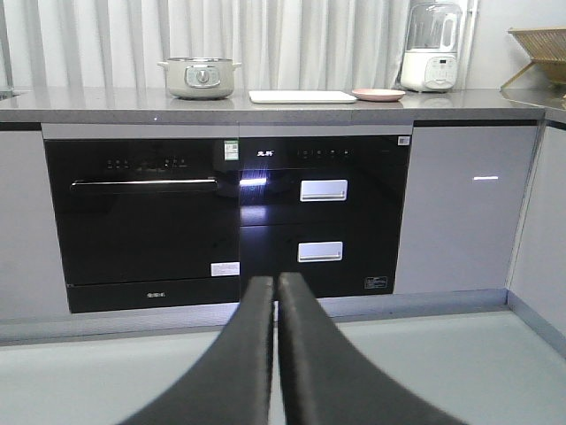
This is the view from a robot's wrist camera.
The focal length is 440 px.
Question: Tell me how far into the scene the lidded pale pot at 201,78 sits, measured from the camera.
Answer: Roughly 1.50 m.

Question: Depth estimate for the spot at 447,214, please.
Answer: Roughly 1.61 m.

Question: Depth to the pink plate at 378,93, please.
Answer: Roughly 1.67 m.

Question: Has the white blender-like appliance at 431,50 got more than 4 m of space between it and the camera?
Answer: No.

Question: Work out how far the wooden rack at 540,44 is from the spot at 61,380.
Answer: Roughly 2.27 m.

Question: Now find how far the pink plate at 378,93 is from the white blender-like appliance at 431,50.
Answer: Roughly 0.39 m.

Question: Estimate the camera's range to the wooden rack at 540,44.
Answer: Roughly 1.91 m.

